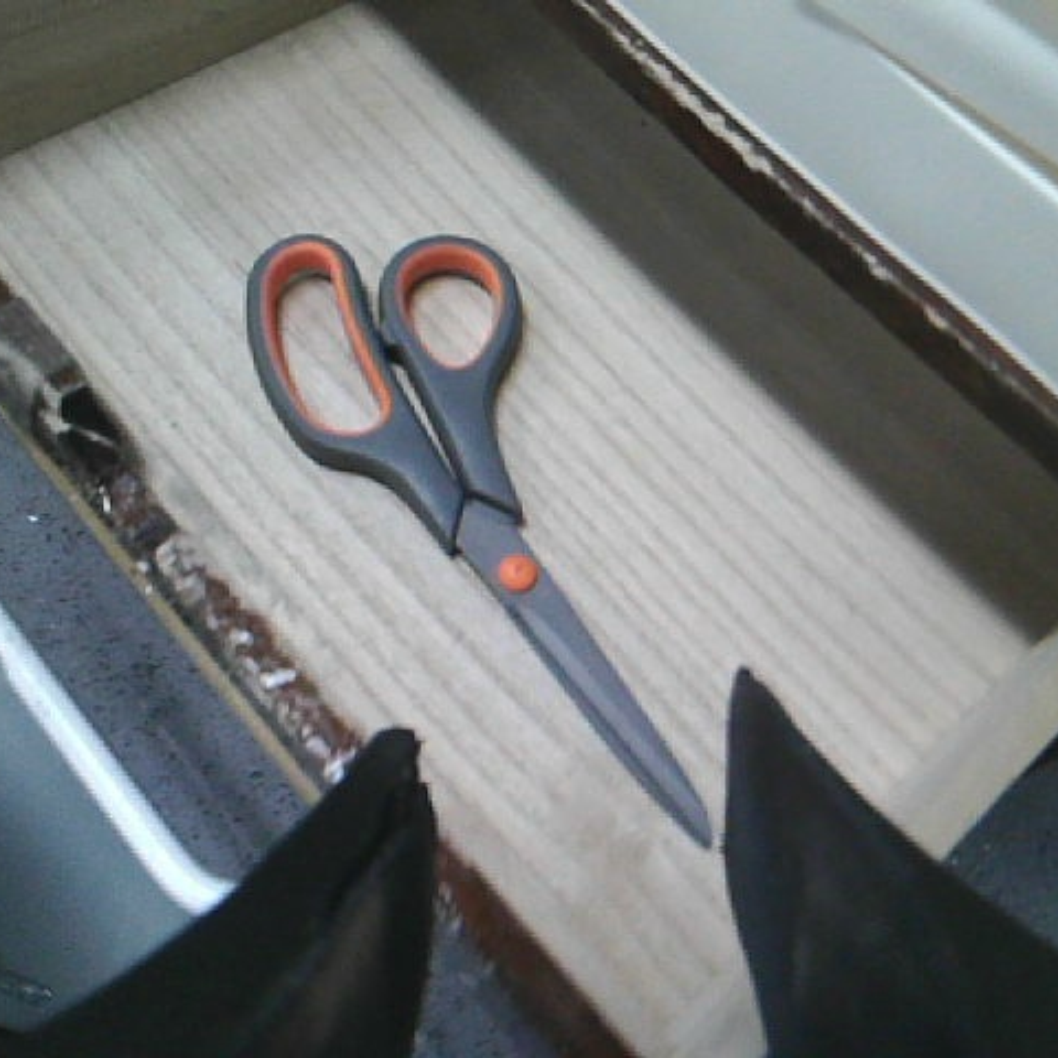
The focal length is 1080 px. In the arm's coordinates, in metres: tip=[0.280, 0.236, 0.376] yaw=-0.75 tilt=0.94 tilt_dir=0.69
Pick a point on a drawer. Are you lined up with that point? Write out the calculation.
Drawer: pixel (759, 490)
Spot straight below the gripper: (507, 948)
Offset right in the image: about 0.074 m
Offset up in the image: about 0.130 m
Image right, in the arm's axes = (cos(yaw), sin(yaw)) = (cos(-0.75), sin(-0.75)) = (0.732, -0.682)
Image up, in the arm's axes = (-sin(yaw), cos(yaw)) = (0.682, 0.732)
Move = offset right * image right + offset up * image up = 0.074 * (0.732, -0.682) + 0.130 * (0.682, 0.732) = (0.143, 0.045) m
Target = tip + move = (0.280, 0.236) + (0.143, 0.045) = (0.423, 0.281) m
Distance to move = sqrt(0.143^2 + 0.045^2) = 0.150 m
Lined up (within 0.02 m)? 0.150 >= 0.02, so no
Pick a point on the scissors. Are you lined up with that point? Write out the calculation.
Scissors: pixel (466, 497)
Spot straight below the gripper: (507, 948)
Offset right in the image: about -0.009 m
Offset up in the image: about 0.119 m
Image right, in the arm's axes = (cos(yaw), sin(yaw)) = (cos(-0.75), sin(-0.75)) = (0.732, -0.682)
Image up, in the arm's axes = (-sin(yaw), cos(yaw)) = (0.682, 0.732)
Move = offset right * image right + offset up * image up = -0.009 * (0.732, -0.682) + 0.119 * (0.682, 0.732) = (0.075, 0.093) m
Target = tip + move = (0.280, 0.236) + (0.075, 0.093) = (0.355, 0.329) m
Distance to move = sqrt(0.075^2 + 0.093^2) = 0.119 m
Lined up (within 0.02 m)? 0.119 >= 0.02, so no
